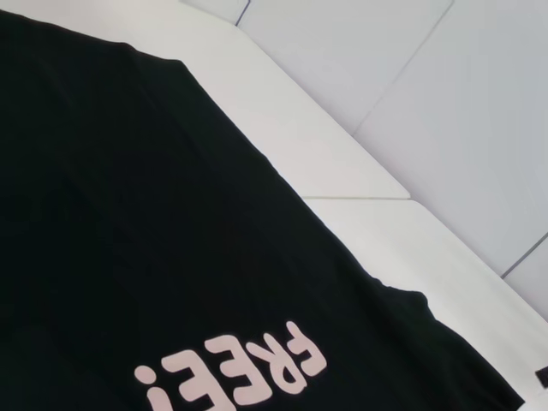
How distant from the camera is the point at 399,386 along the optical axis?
453 mm

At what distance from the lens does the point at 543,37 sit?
82.2 centimetres

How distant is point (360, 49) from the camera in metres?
1.012

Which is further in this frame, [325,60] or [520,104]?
[325,60]

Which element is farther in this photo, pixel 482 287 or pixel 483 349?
pixel 482 287

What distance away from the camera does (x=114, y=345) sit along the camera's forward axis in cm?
31.7

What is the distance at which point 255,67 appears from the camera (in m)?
1.007

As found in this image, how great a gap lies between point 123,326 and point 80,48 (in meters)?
0.398

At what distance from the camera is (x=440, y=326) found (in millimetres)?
562

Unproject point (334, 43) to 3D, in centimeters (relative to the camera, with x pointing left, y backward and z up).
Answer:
(-13.2, -104.4, 33.0)

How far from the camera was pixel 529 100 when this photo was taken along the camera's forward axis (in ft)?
2.757

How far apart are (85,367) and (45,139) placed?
0.722 feet

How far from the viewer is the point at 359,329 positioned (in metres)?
0.489

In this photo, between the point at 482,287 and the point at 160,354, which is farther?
the point at 482,287

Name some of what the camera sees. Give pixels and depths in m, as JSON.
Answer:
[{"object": "shirt", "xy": [128, 213], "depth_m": 0.423}]

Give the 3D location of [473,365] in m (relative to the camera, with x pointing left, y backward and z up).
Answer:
(-0.198, -0.510, -0.152)

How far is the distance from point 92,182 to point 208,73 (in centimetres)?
43.2

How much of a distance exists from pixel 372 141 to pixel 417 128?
0.092 meters
